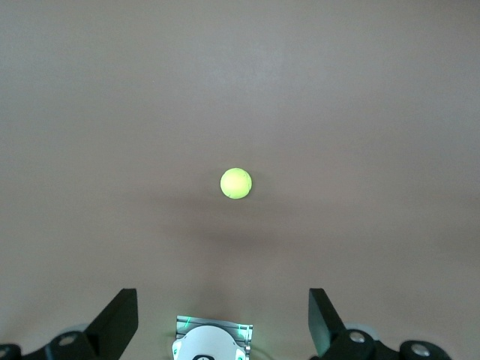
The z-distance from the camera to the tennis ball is 60.3 cm.
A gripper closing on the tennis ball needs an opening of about 6.5 cm.
